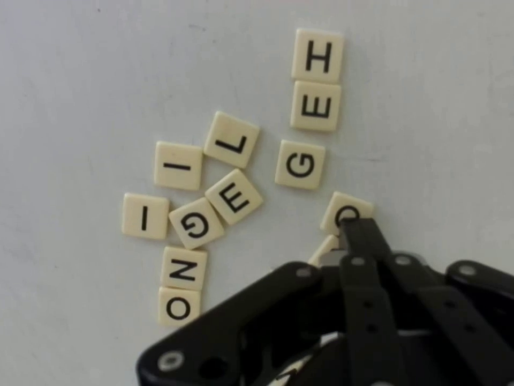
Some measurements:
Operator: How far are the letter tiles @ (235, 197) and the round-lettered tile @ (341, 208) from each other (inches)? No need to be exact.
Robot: 2 in
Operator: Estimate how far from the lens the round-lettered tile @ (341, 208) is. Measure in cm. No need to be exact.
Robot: 18 cm
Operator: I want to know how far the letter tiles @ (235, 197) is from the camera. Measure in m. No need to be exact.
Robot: 0.17 m
